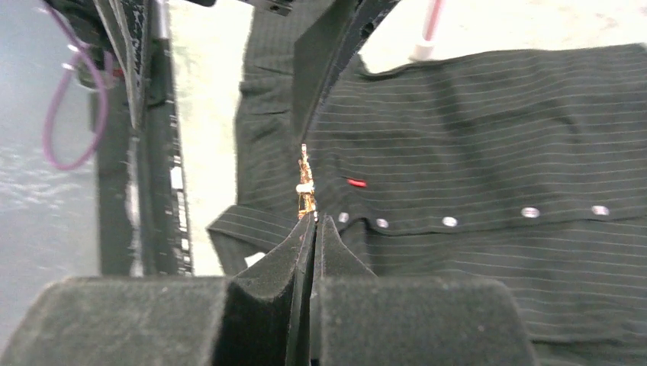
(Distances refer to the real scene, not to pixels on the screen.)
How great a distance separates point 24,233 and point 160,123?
0.762 ft

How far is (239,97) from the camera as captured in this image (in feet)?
1.578

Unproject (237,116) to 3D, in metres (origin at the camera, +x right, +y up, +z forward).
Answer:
(-0.130, 0.092, 0.468)

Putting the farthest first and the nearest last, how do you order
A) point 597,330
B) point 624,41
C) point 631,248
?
point 624,41
point 631,248
point 597,330

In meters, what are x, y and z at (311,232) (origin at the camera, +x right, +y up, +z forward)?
(-0.006, -0.018, 0.119)

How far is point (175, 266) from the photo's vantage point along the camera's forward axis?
1.378ft

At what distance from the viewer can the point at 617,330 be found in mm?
341

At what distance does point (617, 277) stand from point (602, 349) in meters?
0.083

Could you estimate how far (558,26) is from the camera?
1.545ft

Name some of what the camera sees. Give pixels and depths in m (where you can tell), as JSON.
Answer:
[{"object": "red tag", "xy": [355, 184], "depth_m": 0.416}, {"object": "garment", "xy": [497, 152], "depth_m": 0.416}, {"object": "brooch", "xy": [305, 187]}]

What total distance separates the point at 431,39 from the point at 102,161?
0.479 metres

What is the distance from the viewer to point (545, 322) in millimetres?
332

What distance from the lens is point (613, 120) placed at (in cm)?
39.0

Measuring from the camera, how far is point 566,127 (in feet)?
1.285

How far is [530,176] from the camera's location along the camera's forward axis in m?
0.387

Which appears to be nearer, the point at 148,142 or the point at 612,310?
the point at 612,310

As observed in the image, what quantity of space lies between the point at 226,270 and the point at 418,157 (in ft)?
0.920
